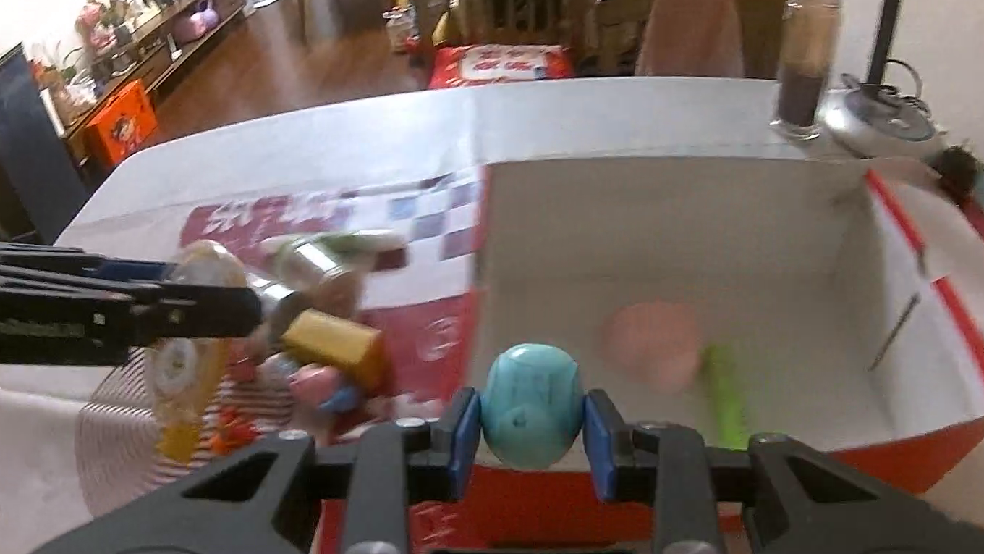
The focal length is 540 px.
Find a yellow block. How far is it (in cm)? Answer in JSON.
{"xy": [336, 342], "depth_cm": 35.3}
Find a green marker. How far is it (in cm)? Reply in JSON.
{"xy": [726, 397], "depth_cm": 31.2}
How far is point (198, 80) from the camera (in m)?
2.812
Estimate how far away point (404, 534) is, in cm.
6.1
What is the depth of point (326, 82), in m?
2.485
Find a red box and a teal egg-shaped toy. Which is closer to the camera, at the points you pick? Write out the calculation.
Red box: pixel (929, 447), depth ≈ 19.3 cm
Teal egg-shaped toy: pixel (532, 411), depth ≈ 12.9 cm
Depths: 12.9 < 19.3
Answer: teal egg-shaped toy
